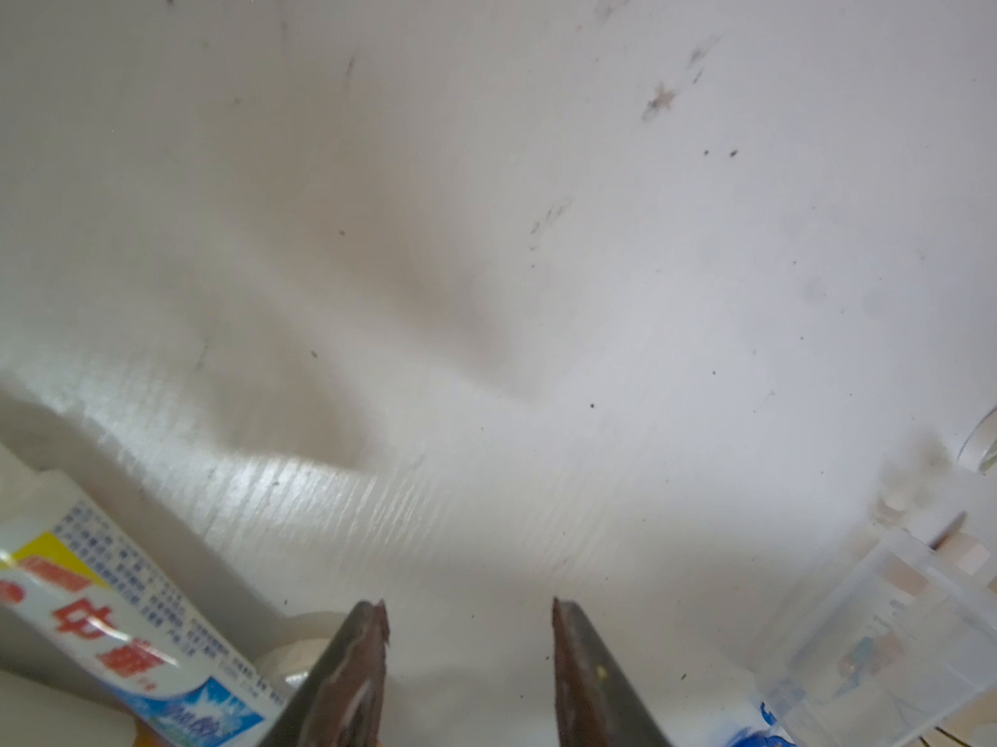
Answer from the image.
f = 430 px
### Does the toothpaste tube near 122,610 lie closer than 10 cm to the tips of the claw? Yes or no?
yes

